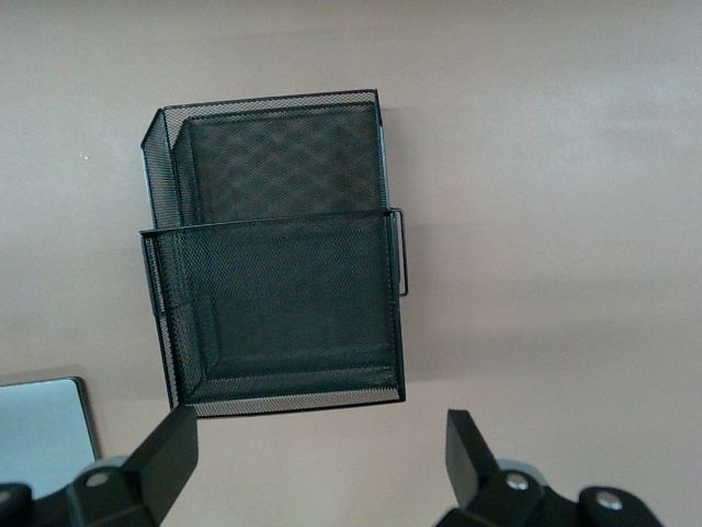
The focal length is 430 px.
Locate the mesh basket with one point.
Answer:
(280, 253)

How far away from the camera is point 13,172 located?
55.0 cm

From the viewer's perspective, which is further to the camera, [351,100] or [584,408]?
[584,408]

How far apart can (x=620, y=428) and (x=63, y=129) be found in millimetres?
868

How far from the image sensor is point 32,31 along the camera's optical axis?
1.719ft

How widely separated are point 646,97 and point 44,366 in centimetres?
88.7

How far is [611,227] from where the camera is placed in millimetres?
564

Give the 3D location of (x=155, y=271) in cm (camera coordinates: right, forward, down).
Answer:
(-20.4, 43.3, 0.7)

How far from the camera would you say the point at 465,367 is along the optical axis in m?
0.594

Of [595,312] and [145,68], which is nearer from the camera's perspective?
[145,68]

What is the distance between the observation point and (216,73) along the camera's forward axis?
53.2 cm

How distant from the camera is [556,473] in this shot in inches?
24.43

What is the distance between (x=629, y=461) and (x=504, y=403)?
21.1 cm

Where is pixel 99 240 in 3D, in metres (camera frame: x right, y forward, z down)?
(-0.341, 0.564, -0.032)

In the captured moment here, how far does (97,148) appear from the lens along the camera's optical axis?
546mm

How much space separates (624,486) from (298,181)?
2.127 feet

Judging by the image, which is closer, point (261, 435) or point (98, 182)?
point (98, 182)

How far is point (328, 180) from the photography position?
0.552 meters
